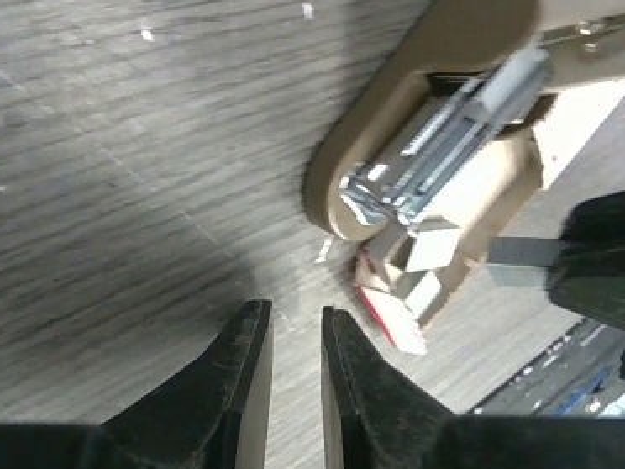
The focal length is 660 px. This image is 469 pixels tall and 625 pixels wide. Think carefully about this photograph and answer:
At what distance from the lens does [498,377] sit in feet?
0.90

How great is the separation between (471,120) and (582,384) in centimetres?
26.2

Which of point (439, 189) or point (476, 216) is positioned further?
point (476, 216)

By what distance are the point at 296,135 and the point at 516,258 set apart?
5.0cm

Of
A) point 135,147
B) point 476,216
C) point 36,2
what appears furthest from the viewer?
point 476,216

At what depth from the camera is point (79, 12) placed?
0.317ft

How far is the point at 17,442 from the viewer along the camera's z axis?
0.112 ft

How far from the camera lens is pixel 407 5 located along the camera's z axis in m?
0.14

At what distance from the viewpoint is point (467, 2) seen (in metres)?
0.14

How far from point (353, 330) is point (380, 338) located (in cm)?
7.2

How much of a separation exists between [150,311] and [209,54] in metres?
0.05

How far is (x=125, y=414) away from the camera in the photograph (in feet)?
0.28

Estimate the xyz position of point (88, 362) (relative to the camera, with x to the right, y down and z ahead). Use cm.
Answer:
(-4.3, 2.4, 12.4)

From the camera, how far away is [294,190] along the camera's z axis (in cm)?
14.4

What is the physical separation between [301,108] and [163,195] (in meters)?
0.03

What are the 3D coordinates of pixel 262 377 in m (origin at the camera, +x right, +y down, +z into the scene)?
(-0.009, 0.025, 0.117)

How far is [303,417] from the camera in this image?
0.18m

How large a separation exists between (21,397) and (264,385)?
4.4cm

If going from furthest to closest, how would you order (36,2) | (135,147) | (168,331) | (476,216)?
(476,216)
(168,331)
(135,147)
(36,2)

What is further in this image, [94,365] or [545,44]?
[545,44]

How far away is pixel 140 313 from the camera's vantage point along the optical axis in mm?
128

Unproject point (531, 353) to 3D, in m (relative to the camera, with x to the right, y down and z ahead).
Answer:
(0.097, 0.053, 0.291)

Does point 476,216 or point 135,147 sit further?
point 476,216
